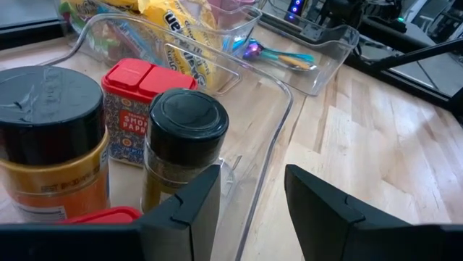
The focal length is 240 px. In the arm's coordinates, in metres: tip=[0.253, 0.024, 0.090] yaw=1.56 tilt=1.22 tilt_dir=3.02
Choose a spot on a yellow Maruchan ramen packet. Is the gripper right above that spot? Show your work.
Yellow Maruchan ramen packet: at (166, 11)
Going straight down, the gripper lands at: (206, 260)
Error right in the picture ≈ -0.086 m
Error up in the picture ≈ 0.215 m
Picture right, in the arm's axes = (cos(yaw), sin(yaw)) = (cos(1.56), sin(1.56)) = (0.011, 1.000)
Picture up, in the arm's axes = (-sin(yaw), cos(yaw)) = (-1.000, 0.011)
Move = error right * picture right + error up * picture up = -0.086 * (0.011, 1.000) + 0.215 * (-1.000, 0.011) = (-0.216, -0.084) m
New position = tip + move = (0.253, 0.024) + (-0.216, -0.084) = (0.037, -0.060) m
Length of the move = sqrt((-0.216)^2 + (-0.084)^2) = 0.232 m
Lined up (within 0.02 m)? 0.232 >= 0.02, so no
